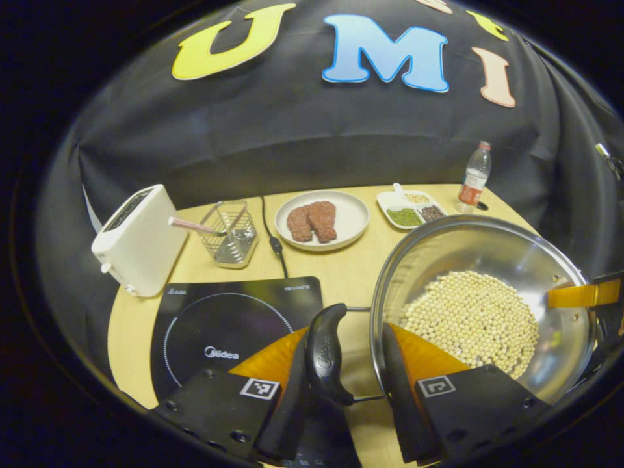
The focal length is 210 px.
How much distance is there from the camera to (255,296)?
0.910 ft

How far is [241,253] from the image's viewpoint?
1.220ft

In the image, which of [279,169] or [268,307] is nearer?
[268,307]

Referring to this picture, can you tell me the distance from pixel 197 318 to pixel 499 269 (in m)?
0.420

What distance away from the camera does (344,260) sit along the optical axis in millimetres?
387

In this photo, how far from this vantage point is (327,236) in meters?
0.414

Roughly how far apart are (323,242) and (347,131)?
13.23 inches

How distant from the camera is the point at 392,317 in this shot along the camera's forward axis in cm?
16.4

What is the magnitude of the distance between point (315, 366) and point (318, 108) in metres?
0.556

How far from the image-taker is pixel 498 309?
0.148 meters

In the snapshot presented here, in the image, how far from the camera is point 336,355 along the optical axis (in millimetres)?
100

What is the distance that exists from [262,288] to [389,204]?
0.380 metres

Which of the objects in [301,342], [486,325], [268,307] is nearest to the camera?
[301,342]

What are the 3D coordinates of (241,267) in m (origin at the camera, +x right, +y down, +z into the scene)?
(-0.138, 0.072, 0.382)

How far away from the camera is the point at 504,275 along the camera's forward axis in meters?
0.173

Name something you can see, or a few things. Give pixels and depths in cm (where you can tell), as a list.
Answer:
- white toaster (137, 240)
- black induction cooktop (221, 322): 24.3 cm
- steel pot (481, 260): 19.2 cm
- wire basket (229, 231)

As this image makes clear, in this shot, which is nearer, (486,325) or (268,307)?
(486,325)

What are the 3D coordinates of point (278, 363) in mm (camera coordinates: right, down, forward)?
(-22, 80, 93)
